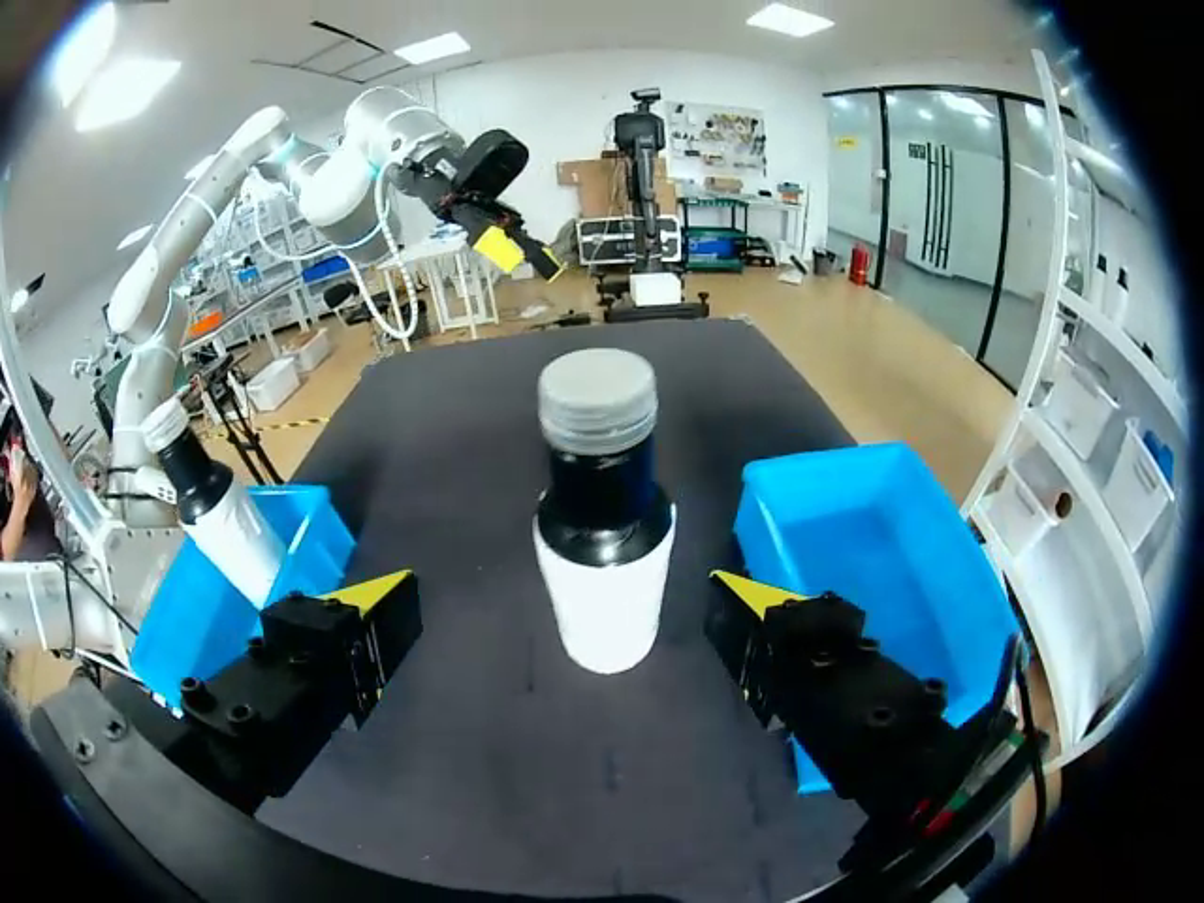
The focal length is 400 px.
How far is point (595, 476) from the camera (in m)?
0.137
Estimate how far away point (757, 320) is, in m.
2.480
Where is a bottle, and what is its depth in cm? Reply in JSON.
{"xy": [604, 518], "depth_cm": 14.8}
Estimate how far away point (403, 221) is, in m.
3.440
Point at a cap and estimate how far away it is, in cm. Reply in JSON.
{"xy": [595, 390], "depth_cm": 12.9}
